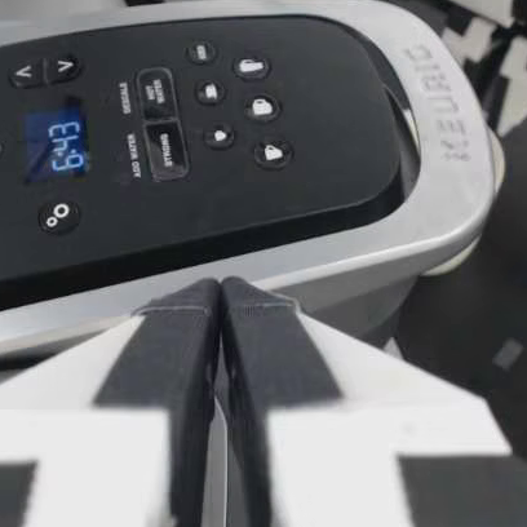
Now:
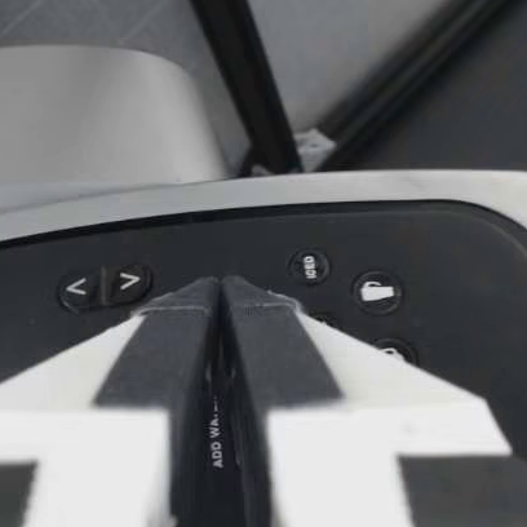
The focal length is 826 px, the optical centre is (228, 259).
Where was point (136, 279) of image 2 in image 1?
[70, 64]
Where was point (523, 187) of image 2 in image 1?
[356, 7]
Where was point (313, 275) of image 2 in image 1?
[203, 57]
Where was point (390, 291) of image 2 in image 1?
[261, 65]
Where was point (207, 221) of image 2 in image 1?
[122, 30]
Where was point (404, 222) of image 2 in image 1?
[270, 25]
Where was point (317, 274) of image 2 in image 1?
[206, 56]
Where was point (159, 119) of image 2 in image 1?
out of view
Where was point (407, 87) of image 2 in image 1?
hidden
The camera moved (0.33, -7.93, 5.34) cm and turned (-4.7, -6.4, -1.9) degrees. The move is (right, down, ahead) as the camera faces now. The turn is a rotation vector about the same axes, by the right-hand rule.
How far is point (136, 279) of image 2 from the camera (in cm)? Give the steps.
In image 1: (70, 64)
Lens distortion: small
Corrected for the turn = (70, 64) rotated by (4.7, 6.4, 1.9) degrees = (169, -9)
Parallax in y = -9 − 279 = -288 px
Pixels from centre = -9 − 259 = -268 px
Depth = (focal length × move down − pixels from centre × move ahead) ÷ parallax = (826 × (-7.93) − (-268) × 5.34) ÷ (-288) = (-6550.18 − (-1431.12)) ÷ (-288) = -5119.06 ÷ (-288) = 17.8 cm
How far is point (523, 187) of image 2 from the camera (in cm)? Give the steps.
In image 1: (356, 7)
Lens distortion: small
Corrected for the turn = (356, 7) rotated by (4.7, 6.4, 1.9) degrees = (468, -70)
Parallax in y = -70 − 187 = -257 px
Pixels from centre = -70 − 259 = -329 px
Depth = (focal length × move down − pixels from centre × move ahead) ÷ parallax = (826 × (-7.93) − (-329) × 5.34) ÷ (-257) = (-6550.18 − (-1756.86)) ÷ (-257) = -4793.32 ÷ (-257) = 18.7 cm
